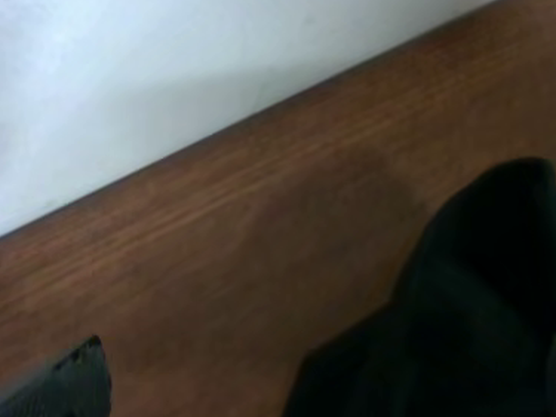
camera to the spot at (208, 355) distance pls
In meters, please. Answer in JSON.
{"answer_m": 0.144}
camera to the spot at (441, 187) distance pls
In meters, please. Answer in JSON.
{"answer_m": 0.158}
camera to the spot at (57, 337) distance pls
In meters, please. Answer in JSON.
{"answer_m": 0.150}
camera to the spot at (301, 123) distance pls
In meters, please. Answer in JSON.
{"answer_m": 0.172}
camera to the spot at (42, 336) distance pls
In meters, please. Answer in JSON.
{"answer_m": 0.151}
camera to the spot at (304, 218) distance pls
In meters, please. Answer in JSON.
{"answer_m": 0.158}
